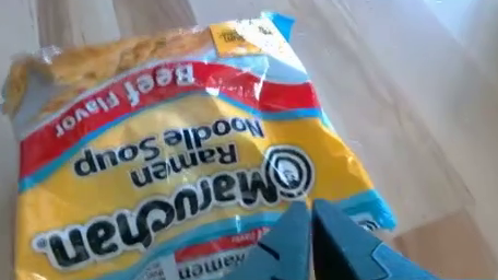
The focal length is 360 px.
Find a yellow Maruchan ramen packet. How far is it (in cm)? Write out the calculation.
Position in the image: (177, 136)
Opposite edges: (19, 182), (333, 131)
Size in the image = sqrt((333 - 19)^2 + (182 - 131)^2) = 318 px
Real size ≈ 10.5 cm
Distance from the camera = focal length * real size / size in the image = 360 * 10.5 / 318 = 11.9 cm
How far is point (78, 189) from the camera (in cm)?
11.1
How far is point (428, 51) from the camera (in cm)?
19.6
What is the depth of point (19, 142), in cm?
11.7
